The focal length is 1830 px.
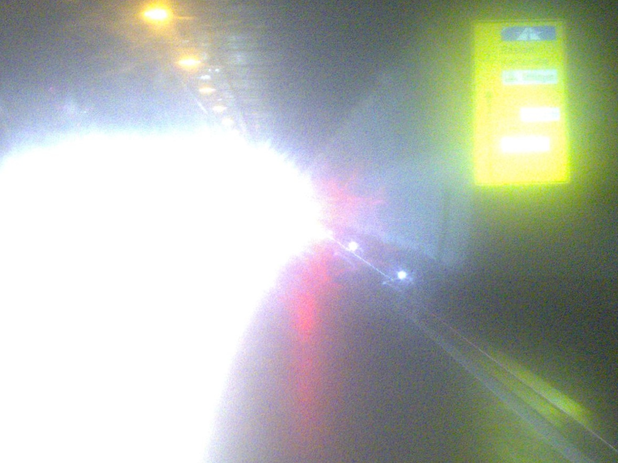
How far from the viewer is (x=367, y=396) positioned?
33.3 meters

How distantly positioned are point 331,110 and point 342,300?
3.46 m

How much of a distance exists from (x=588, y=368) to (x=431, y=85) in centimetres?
585

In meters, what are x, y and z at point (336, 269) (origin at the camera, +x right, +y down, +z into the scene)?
(0.51, 0.69, 33.45)

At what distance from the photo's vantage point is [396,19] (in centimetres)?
3322

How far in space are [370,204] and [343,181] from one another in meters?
0.65

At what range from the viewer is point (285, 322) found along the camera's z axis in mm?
31819

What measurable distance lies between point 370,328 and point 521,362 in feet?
9.18

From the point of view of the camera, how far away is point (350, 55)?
33.3 meters

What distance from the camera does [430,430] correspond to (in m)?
33.3

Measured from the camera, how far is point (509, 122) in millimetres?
33109

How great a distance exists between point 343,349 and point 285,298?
216 cm

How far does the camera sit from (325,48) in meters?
33.4

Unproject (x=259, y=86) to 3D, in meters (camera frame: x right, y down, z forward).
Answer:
(-0.91, -2.64, 33.31)

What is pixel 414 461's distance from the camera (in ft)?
109

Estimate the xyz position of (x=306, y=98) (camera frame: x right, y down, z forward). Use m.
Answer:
(-0.05, -2.41, 33.22)

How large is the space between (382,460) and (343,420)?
1042 mm

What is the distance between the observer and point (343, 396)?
33.3 metres
